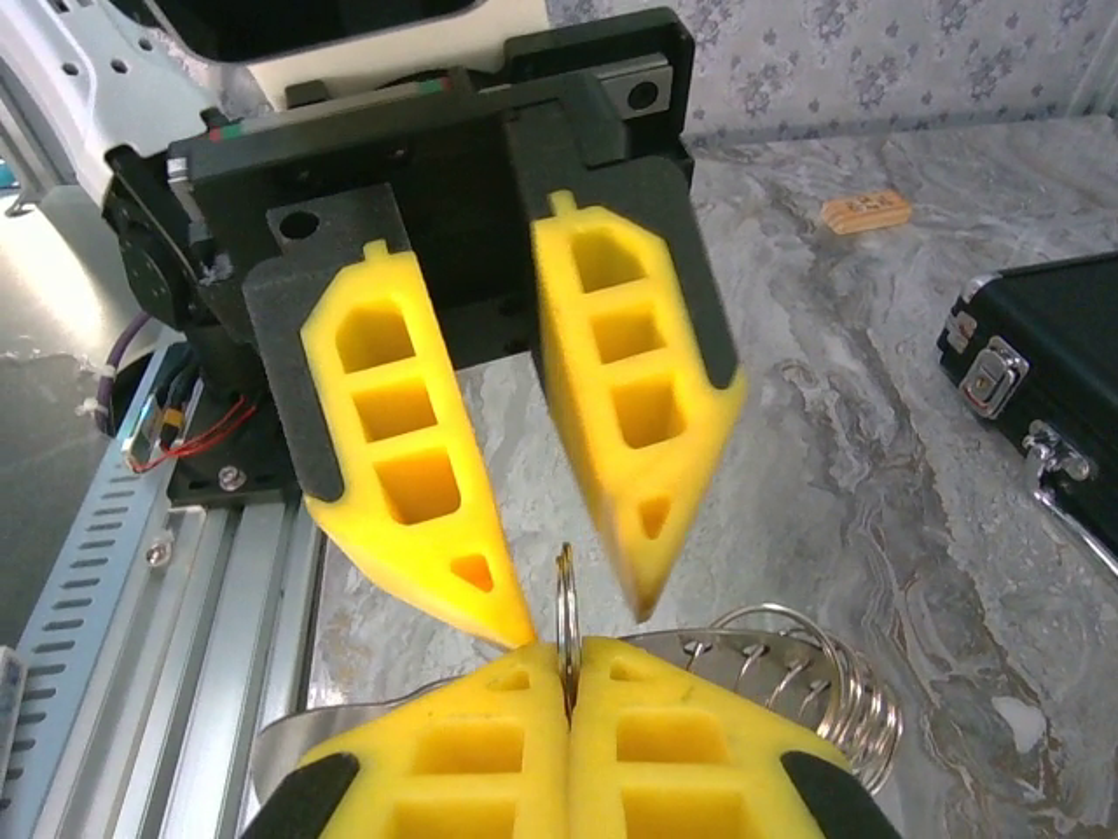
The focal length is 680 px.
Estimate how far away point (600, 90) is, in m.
0.119
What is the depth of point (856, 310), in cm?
45.9
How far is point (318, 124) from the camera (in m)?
0.115
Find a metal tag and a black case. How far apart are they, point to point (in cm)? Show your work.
Metal tag: at (1000, 367), depth ≈ 35.0 cm
Black case: at (1031, 332), depth ≈ 34.0 cm
Difference in the image plane ≈ 1.9 cm
Depth difference = 35.0 - 34.0 = 1.0 cm
Total distance = √(difference in the image plane² + depth difference²) = √(1.9² + 1.0²) = 2.1 cm
